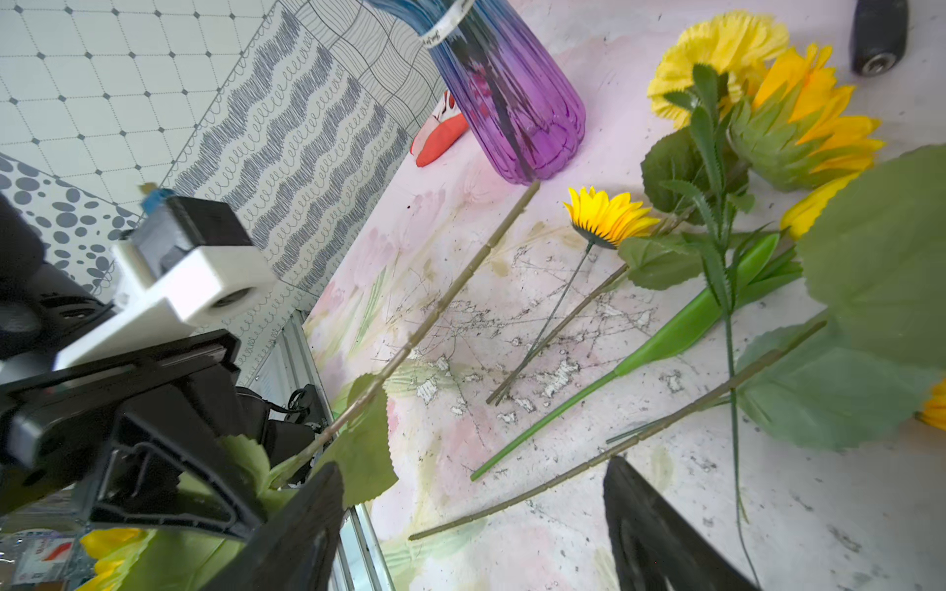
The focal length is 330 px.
Query: teleop check: sideways distance from claw to the small sunflower at (606, 220)? Roughly is fine. Say it as you would aloud.
Result: One hundred millimetres to the right.
Query: Left or right: where is the big sunflower at (803, 146) relative to the jaws?
Result: Right.
Query: Is the gap between the fingertips and the vase at (507, 82) smaller than 210 millimetres? Write 1 for yes and 0 for no.
Result: 0
Query: Vertical misalignment, gripper frame, to the small sunflower at (606, 220): how much and which way? Roughly is fine. Say it as you would aloud.
Result: Twenty-one millimetres up.
Query: As viewed from the wrist camera, by how much is the big sunflower at (803, 146) above or below the gripper's line? Roughly is fine. Say it as you would aloud.
Result: Seventy-three millimetres up.
